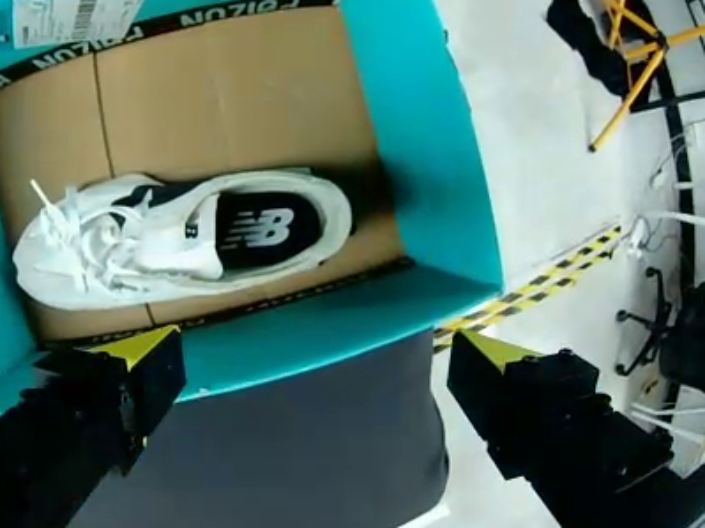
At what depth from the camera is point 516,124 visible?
1.336 meters

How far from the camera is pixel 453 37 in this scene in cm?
120.4

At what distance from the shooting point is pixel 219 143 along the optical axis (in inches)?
12.21

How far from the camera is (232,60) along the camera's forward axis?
0.982ft

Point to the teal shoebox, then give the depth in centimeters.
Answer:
(458, 140), 22.8 centimeters

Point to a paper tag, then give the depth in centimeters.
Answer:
(78,16), 18.4 centimeters

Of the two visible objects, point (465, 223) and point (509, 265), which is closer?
point (465, 223)

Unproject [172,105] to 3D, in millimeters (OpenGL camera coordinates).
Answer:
(-164, 142, -290)

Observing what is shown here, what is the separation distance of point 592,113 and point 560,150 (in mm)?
370

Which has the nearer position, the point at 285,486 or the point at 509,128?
the point at 285,486

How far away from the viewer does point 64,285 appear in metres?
0.225

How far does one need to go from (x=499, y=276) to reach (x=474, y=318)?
1.219 metres

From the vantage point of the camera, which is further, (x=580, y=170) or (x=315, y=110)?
(x=580, y=170)

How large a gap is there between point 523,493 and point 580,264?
1336mm

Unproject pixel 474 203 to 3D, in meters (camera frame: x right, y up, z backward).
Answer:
(0.081, 0.038, -0.237)

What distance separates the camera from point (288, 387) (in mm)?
369

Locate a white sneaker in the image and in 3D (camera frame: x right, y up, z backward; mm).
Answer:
[184,232], at (-105, 18, -218)

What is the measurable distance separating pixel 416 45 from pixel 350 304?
0.654ft

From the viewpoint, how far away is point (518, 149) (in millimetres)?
1352

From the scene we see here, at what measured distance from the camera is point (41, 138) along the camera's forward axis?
0.824ft
